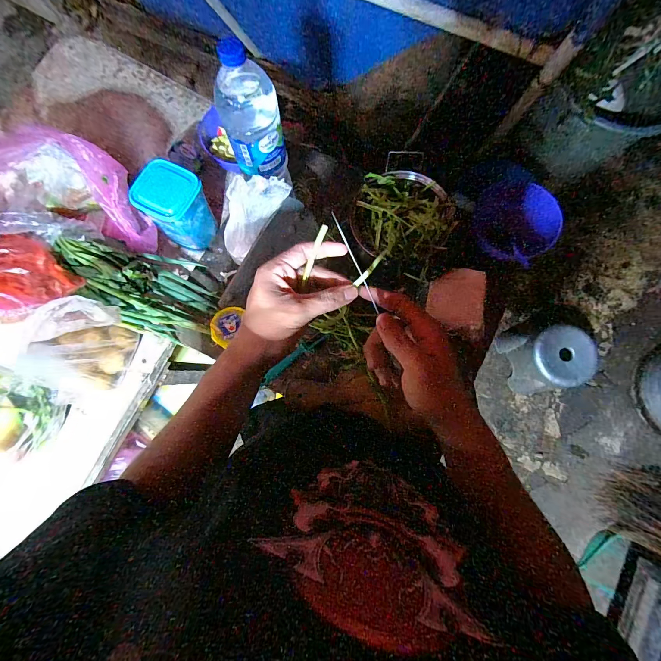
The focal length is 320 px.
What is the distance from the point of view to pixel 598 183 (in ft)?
4.353

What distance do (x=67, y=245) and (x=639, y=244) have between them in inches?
79.05

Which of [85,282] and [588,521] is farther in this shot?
[588,521]

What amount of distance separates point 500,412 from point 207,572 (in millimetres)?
1346

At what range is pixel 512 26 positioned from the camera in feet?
2.347

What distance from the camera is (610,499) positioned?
4.085 ft

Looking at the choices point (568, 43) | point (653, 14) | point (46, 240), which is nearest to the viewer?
point (46, 240)

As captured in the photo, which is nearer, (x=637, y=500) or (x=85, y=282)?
(x=85, y=282)

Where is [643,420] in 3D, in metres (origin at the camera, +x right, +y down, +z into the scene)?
(1.269, 0.365, 1.311)

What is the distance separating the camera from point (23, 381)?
49.9 cm

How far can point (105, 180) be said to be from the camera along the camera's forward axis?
1.648ft

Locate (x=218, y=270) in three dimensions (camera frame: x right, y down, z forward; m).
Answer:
(-0.234, -0.126, 0.676)

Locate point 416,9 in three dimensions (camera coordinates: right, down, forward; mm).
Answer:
(214, -796, 801)

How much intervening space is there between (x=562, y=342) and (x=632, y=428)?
506mm

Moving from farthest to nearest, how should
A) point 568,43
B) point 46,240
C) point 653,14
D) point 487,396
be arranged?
point 487,396, point 568,43, point 653,14, point 46,240

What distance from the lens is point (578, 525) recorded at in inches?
49.62

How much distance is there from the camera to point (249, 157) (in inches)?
19.52

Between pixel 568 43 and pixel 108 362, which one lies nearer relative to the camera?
pixel 108 362

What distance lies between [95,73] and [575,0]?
0.999 meters

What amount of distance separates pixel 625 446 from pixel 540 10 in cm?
150.1

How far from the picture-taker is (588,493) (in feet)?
4.198

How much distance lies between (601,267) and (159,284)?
1.738 meters

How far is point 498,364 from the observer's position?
137.8cm
